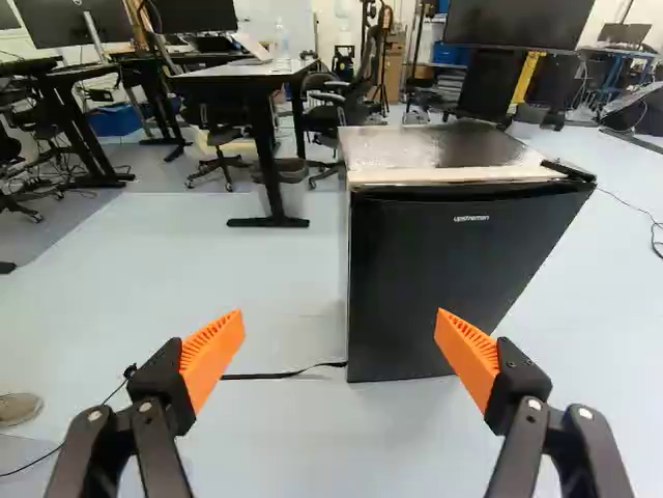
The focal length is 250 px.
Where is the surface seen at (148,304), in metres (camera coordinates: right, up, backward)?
(-0.975, -0.227, -1.233)

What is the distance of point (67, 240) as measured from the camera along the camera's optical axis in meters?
1.65

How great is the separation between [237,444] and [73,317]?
1095mm

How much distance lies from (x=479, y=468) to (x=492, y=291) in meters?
0.59

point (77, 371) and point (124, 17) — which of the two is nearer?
point (77, 371)

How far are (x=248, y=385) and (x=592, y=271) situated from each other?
1.94 meters

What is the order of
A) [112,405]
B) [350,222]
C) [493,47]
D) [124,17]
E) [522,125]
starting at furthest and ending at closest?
[522,125] > [493,47] > [124,17] > [112,405] > [350,222]

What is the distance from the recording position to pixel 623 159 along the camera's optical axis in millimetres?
2811

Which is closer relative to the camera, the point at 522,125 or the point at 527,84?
the point at 522,125

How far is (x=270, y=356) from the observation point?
1.03 meters

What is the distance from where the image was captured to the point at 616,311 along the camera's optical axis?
1.21m

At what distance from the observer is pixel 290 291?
4.236ft

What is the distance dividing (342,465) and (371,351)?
14.41 inches

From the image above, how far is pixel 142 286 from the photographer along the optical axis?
1.32 meters

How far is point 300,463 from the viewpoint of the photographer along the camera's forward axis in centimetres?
77.4

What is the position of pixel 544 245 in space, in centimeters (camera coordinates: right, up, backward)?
(45.0, 3.1, -54.4)

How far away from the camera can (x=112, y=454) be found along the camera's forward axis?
9.8 centimetres

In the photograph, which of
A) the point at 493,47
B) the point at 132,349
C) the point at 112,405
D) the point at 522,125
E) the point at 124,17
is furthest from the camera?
the point at 522,125

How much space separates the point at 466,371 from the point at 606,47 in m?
7.21

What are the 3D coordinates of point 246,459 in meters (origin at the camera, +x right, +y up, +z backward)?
(-0.308, -0.639, -0.781)

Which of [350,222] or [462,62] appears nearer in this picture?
[350,222]

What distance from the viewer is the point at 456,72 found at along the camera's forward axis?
13.672ft

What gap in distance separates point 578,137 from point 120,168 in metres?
5.80
